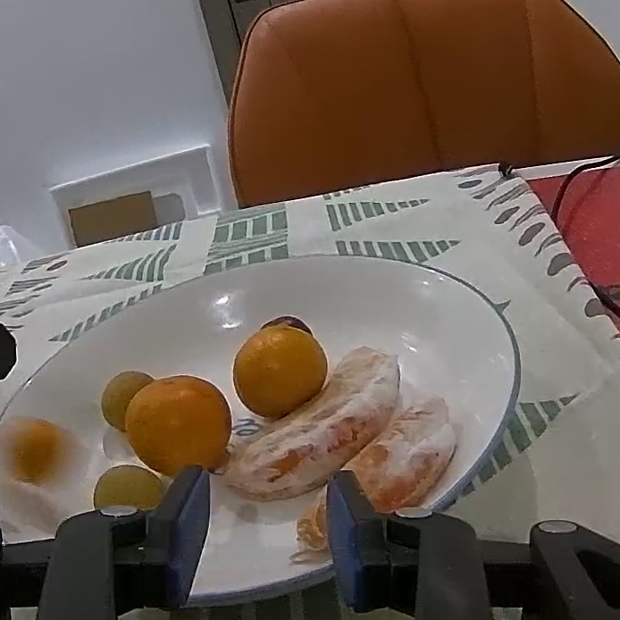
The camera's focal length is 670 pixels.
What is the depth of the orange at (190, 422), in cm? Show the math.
Real size ≈ 4.1 cm
Edge pixels: (127, 436), (231, 414)
Apparent size = sqrt((231 - 127)^2 + (436 - 414)^2) = 106 px
Depth = focal length * real size / apparent size = 670 * 4.1 / 106 = 25.9 cm
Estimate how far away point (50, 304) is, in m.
0.45
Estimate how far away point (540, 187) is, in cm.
44.4
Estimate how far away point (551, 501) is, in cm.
20.2
